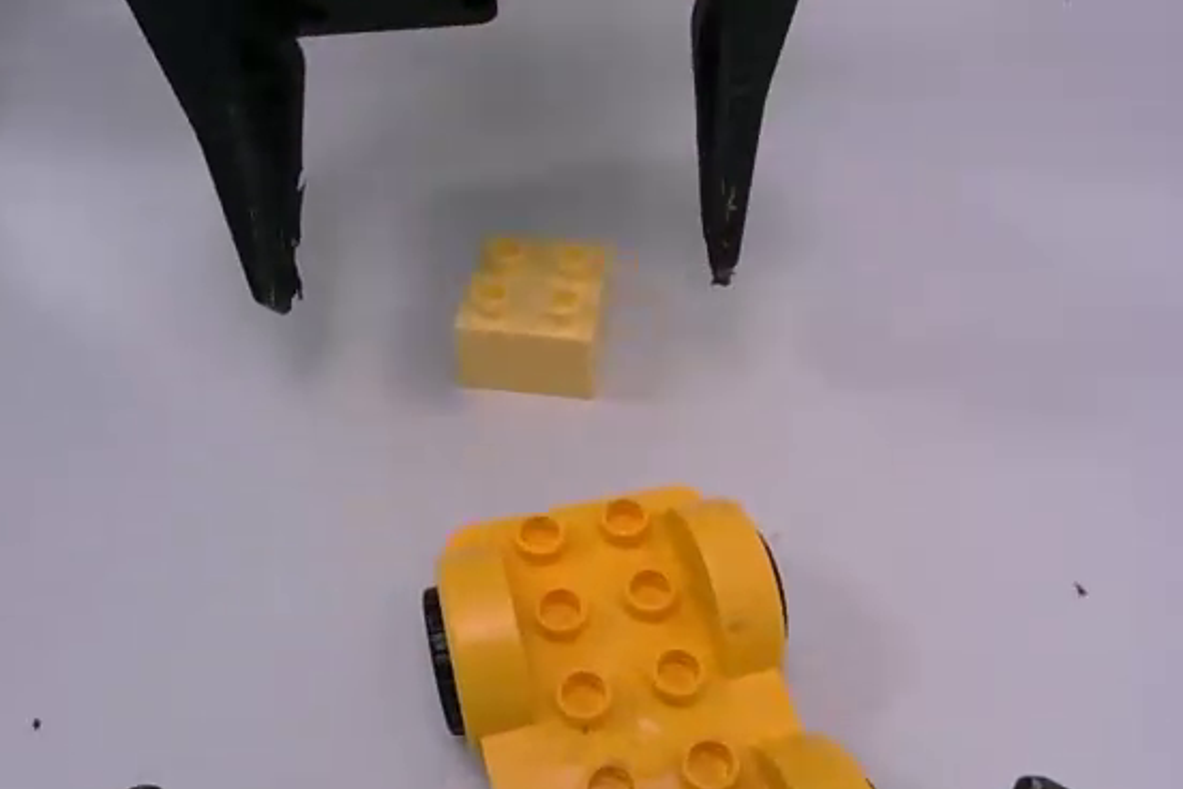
the small block grip opening	3.3 centimeters.
distance from camera to the small block	19.4 centimeters.
